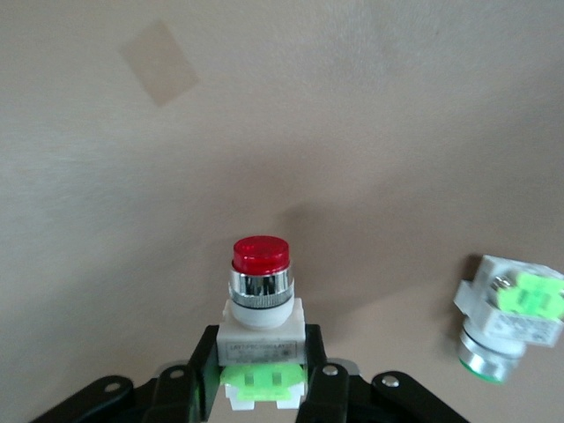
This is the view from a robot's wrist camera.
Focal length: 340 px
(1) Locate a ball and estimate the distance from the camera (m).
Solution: Ball not visible.
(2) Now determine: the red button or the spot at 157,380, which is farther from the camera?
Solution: The red button.
